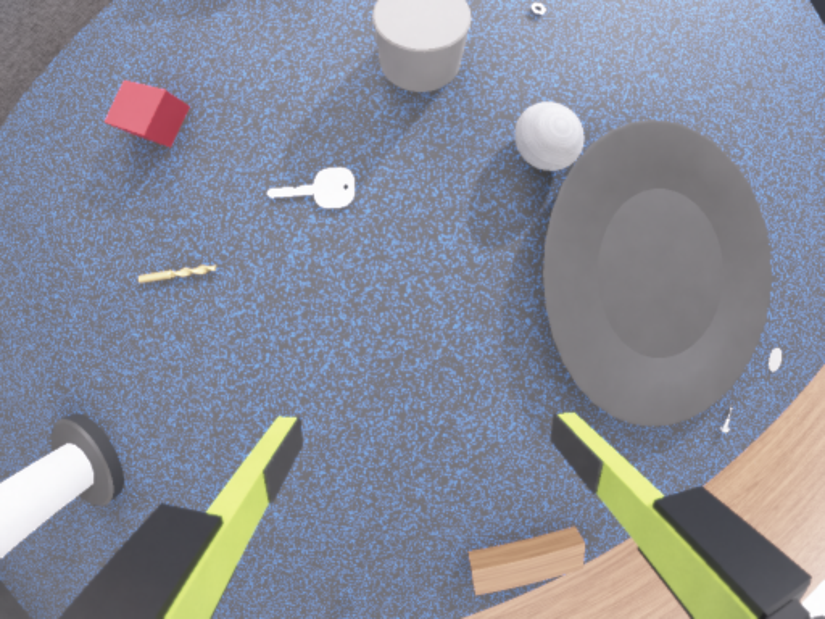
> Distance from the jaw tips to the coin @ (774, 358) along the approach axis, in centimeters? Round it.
9 cm
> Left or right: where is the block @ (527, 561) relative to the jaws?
right
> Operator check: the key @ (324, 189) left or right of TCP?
left
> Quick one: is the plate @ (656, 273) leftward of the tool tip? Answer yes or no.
no
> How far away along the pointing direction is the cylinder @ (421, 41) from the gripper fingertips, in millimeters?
53 mm
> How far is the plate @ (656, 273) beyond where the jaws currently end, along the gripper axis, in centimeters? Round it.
10 cm
